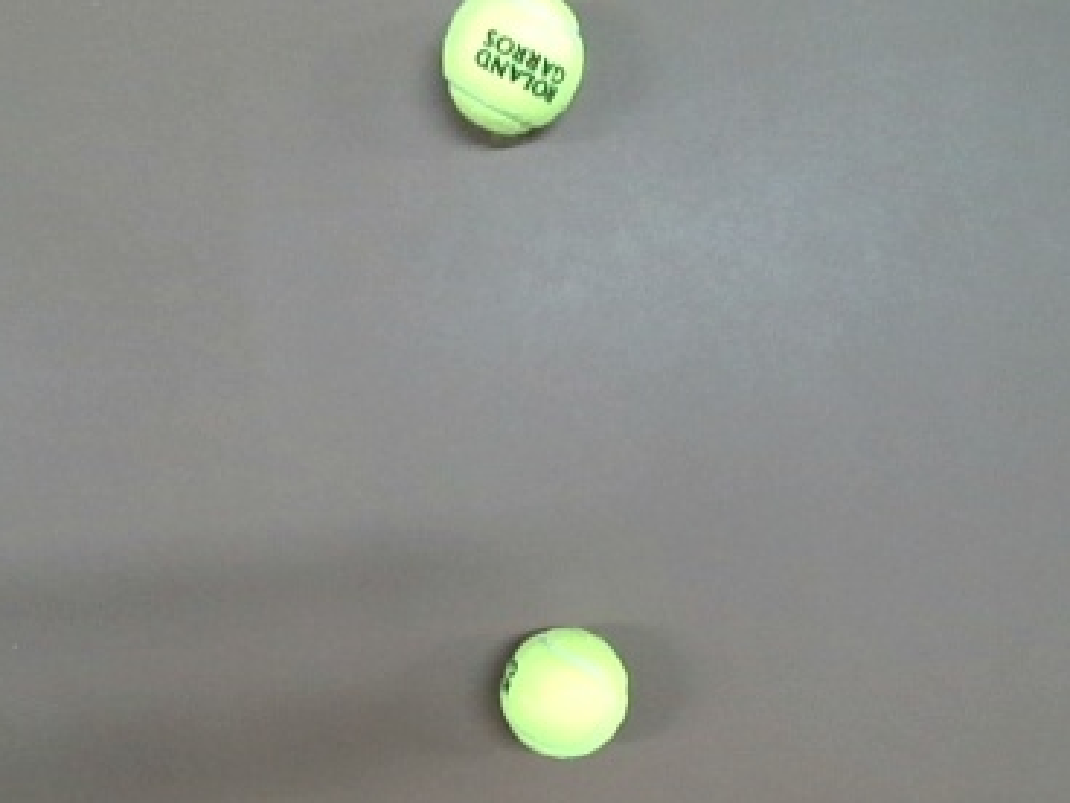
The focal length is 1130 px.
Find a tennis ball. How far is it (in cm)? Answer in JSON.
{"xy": [516, 45], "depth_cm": 52.8}
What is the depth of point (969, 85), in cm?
57.1
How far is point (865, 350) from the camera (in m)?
0.595
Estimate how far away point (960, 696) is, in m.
0.623
